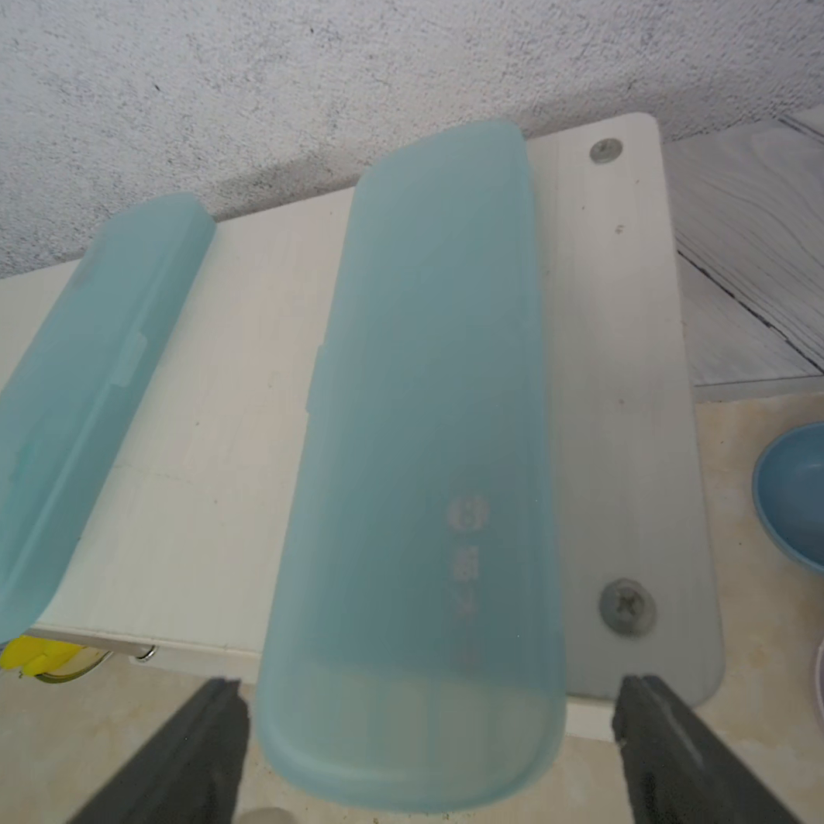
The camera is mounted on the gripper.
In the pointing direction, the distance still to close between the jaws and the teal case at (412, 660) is 0.015 meters.
